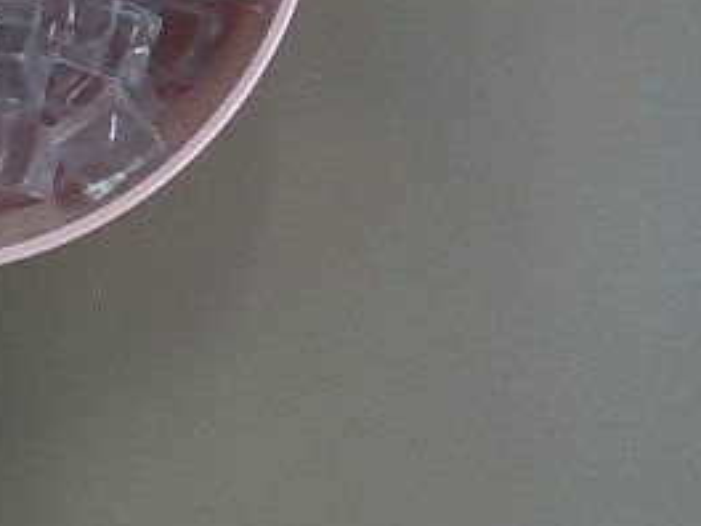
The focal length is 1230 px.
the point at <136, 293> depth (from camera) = 37.5 centimeters.
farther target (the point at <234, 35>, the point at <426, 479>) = The point at <426, 479>.
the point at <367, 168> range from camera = 38.8 centimeters.
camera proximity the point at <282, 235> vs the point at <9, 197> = The point at <9, 197>.
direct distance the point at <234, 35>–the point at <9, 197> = 7.5 centimeters.
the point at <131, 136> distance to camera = 31.5 centimeters.
